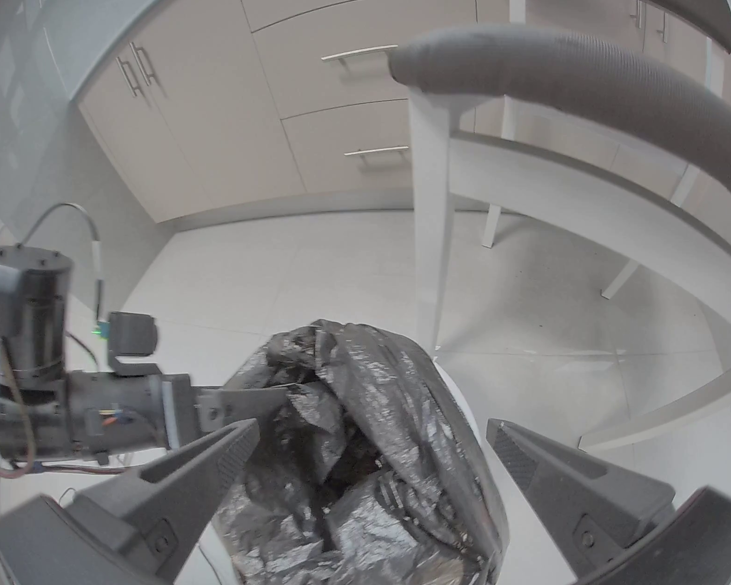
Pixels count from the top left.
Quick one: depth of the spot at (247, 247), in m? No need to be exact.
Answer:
0.76 metres
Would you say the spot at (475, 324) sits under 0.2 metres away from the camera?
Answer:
No
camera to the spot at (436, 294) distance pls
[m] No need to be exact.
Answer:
0.24 metres
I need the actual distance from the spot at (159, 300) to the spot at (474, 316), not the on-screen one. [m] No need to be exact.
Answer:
0.98 metres
